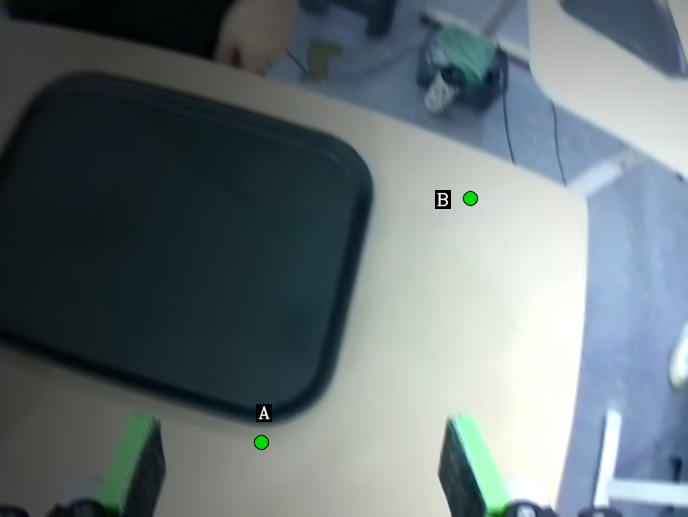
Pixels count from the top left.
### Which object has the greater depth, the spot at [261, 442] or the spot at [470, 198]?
The spot at [470, 198].

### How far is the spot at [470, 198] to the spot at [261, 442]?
30.6 cm.

